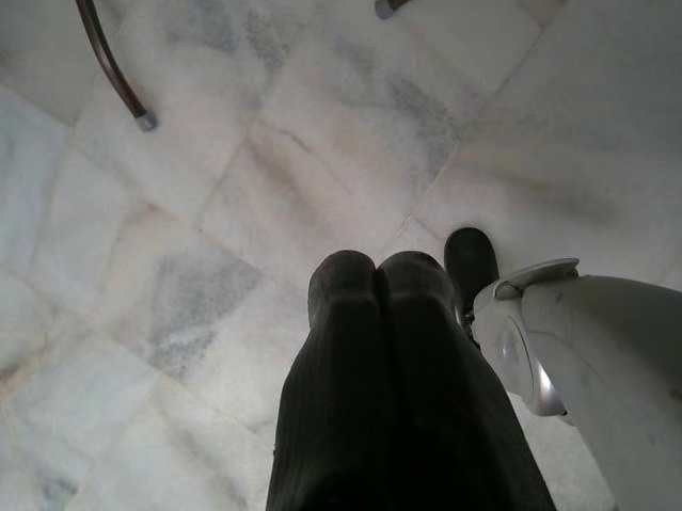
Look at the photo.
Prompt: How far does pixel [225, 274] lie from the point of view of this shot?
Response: 68.1 centimetres

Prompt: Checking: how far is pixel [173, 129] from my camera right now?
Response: 67.3 centimetres

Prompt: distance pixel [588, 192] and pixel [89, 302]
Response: 78.5 centimetres

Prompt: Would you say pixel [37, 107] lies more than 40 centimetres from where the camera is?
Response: yes

